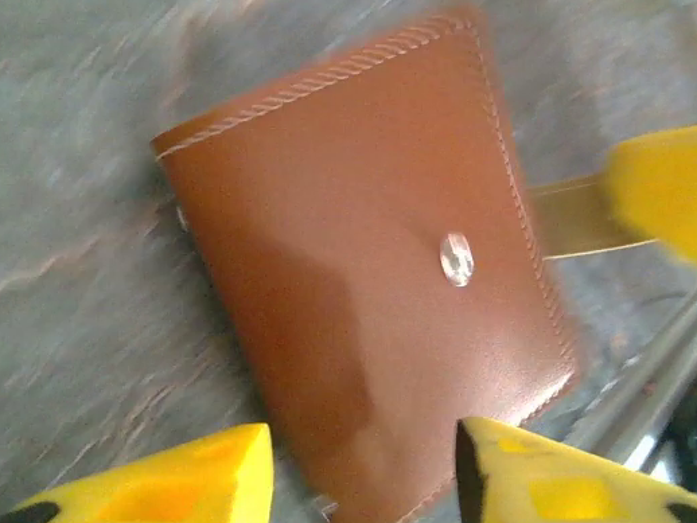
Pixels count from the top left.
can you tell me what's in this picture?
a brown leather wallet-like item with light stitching, a metal stud and a strap lies on a grey veined surface, with yellow gripper fingers around the edges.

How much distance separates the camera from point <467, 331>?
130 mm

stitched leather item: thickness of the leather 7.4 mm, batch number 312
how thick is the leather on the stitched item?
7.4 mm

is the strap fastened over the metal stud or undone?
it's undone, sticking out to the side away from the stud.

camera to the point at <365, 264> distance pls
118 mm

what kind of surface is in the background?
a grey, marble-look surface with pale veins

